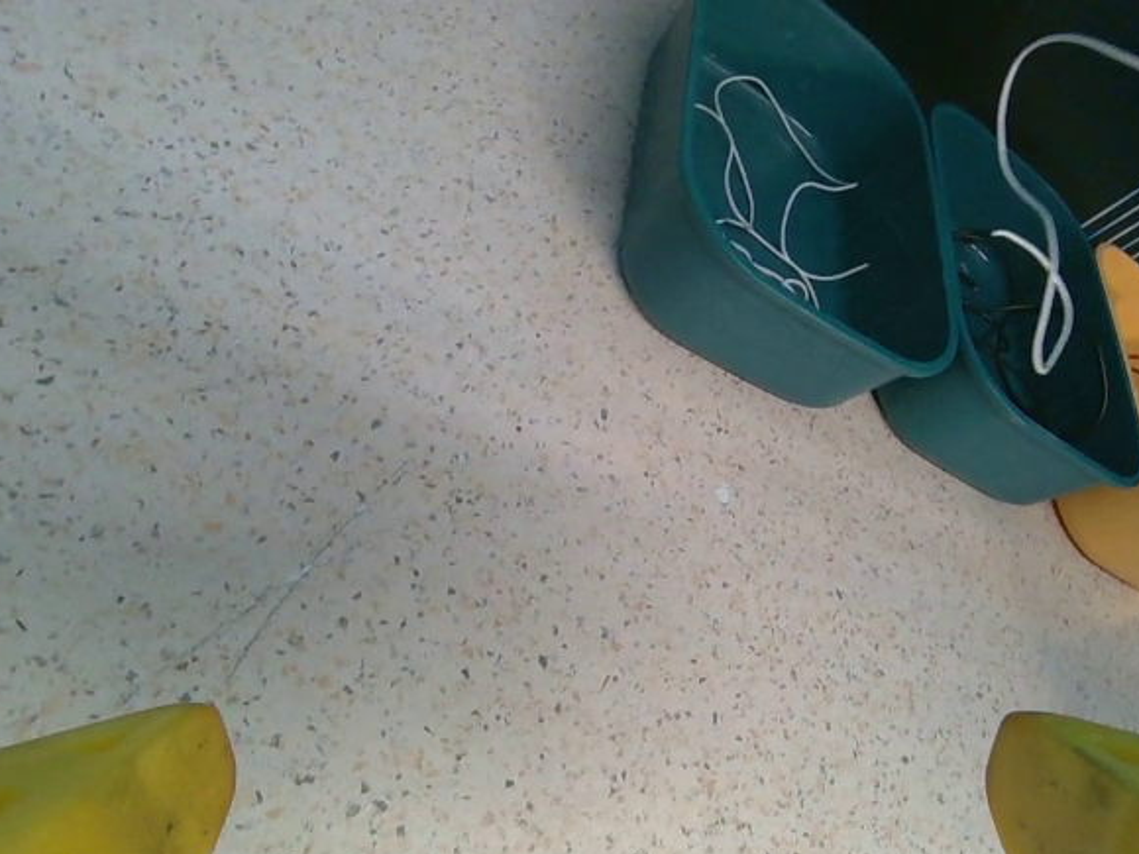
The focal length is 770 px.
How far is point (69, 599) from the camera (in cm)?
19.2
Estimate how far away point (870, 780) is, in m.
0.311
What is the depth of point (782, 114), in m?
0.472
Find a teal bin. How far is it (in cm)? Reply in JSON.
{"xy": [1018, 432], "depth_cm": 37.0}
